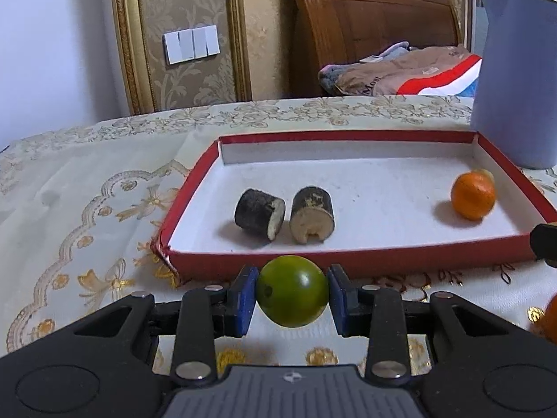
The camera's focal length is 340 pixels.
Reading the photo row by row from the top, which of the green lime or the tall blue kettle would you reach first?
the tall blue kettle
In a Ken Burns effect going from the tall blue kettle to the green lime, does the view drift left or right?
left
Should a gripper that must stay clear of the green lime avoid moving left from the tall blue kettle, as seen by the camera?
yes
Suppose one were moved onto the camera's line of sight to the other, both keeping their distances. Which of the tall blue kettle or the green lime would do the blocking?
the green lime
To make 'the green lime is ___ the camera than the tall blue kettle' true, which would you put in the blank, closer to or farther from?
closer to
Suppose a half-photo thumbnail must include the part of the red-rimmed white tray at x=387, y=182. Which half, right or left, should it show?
right
